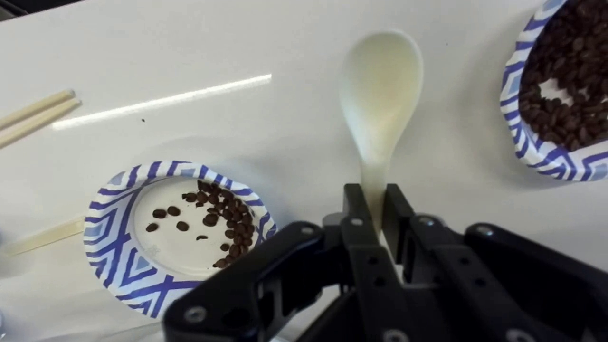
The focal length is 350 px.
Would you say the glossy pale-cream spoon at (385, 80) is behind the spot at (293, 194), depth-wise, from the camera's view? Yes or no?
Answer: No
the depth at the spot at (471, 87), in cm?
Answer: Around 25.8 centimetres
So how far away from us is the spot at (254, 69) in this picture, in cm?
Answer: Around 24.8 centimetres
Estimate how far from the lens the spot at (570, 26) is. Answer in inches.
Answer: Around 9.2 inches
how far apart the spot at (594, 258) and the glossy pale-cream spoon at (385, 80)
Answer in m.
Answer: Around 0.316 metres
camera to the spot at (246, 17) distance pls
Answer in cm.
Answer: Around 23.4 centimetres
